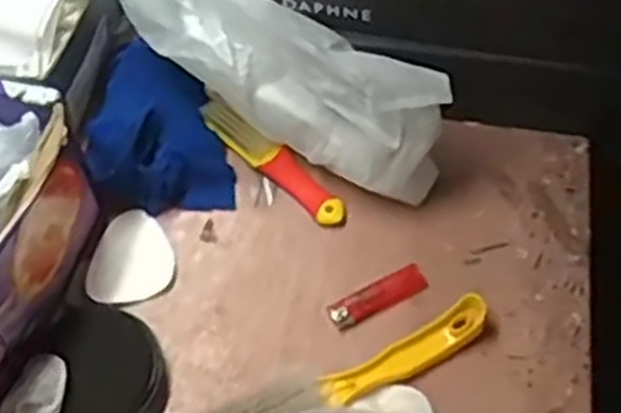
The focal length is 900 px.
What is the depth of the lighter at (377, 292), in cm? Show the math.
Edges: (330, 319), (422, 273)
True span across the view ≈ 7.9 cm
Span in the image = sqrt((422 - 330)^2 + (319 - 273)^2) = 103 px
Distance from the camera = focal length * true span / span in the image = 900 * 7.9 / 103 = 69.0 cm
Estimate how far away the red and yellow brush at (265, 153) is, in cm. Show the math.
Edges: (205, 103), (345, 222)
True span across the view ≈ 15.3 cm
Span in the image = sqrt((345 - 205)^2 + (222 - 103)^2) = 184 px
Distance from the camera = focal length * true span / span in the image = 900 * 15.3 / 184 = 74.8 cm
